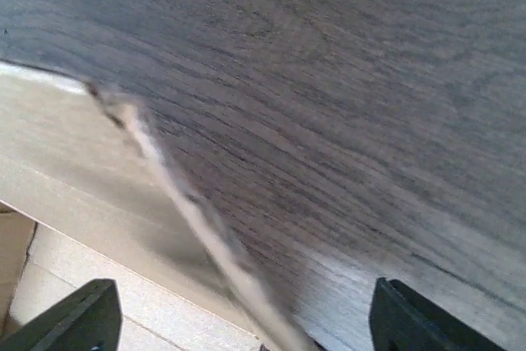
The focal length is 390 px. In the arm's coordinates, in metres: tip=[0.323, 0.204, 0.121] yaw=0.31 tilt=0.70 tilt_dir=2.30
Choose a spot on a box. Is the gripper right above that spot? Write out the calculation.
Box: at (9, 266)
Spot straight below the gripper: (315, 269)
Offset right in the image ≈ -0.194 m
Offset up in the image ≈ -0.005 m
Image right, in the arm's axes = (cos(yaw), sin(yaw)) = (cos(0.31), sin(0.31)) = (0.952, 0.305)
Image up, in the arm's axes = (-sin(yaw), cos(yaw)) = (-0.305, 0.952)
Move = offset right × image right + offset up × image up = -0.194 × (0.952, 0.305) + (-0.005) × (-0.305, 0.952) = (-0.183, -0.064) m
Target = tip + move = (0.323, 0.204) + (-0.183, -0.064) = (0.140, 0.140) m
Length of the move = √((-0.183)² + (-0.064)²) = 0.194 m
Lined up (within 0.02 m)? 0.194 ≥ 0.02, so no
